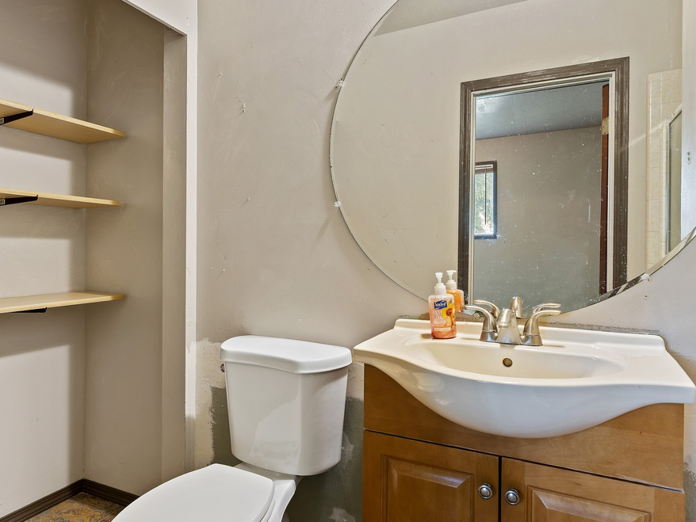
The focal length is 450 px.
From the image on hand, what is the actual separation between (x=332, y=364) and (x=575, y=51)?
40.4 inches

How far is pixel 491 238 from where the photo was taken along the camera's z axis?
1210 mm

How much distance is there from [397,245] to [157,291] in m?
1.03

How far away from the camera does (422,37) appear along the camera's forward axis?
4.22 ft

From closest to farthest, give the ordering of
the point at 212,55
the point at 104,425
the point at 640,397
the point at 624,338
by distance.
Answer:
the point at 640,397 → the point at 624,338 → the point at 212,55 → the point at 104,425

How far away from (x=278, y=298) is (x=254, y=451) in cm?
47

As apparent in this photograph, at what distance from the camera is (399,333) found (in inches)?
49.2

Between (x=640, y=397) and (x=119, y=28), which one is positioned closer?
(x=640, y=397)

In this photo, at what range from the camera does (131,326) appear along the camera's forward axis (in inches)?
72.3

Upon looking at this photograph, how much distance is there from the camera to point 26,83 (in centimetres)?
171

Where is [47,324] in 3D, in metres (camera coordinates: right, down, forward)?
(-1.23, 0.26, 1.82)

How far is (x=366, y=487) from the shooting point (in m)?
1.05

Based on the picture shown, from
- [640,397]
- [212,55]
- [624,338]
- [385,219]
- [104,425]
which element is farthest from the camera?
[104,425]

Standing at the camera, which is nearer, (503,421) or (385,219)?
(503,421)

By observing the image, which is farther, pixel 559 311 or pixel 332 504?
pixel 332 504

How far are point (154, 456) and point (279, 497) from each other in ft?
2.74

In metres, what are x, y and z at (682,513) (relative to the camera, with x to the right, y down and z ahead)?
(0.58, 0.44, 0.82)

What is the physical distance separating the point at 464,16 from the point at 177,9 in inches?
39.5

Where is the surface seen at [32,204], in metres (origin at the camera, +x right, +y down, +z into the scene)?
(-1.26, -0.23, 1.76)

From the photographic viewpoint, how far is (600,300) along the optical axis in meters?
1.13

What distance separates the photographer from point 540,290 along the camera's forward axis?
3.83 ft

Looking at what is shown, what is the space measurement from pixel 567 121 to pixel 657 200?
0.28 meters

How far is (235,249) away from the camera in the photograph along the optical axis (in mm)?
1598
